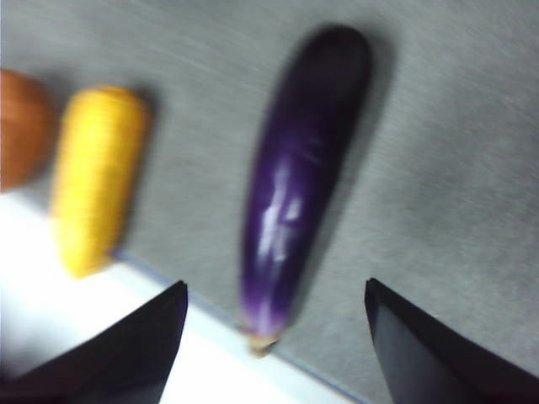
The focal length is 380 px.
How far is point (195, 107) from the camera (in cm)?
26.0
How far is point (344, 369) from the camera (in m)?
0.23
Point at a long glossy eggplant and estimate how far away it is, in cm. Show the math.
Position in the image: (299, 181)
Endpoints: (244, 319), (344, 26)
Size in the image = √((344 - 244)² + (319 - 26)²) = 310 px
Real size ≈ 17.3 cm
Depth = focal length × real size / size in the image = 380 × 17.3 / 310 = 21.2 cm
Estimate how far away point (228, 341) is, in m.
0.26
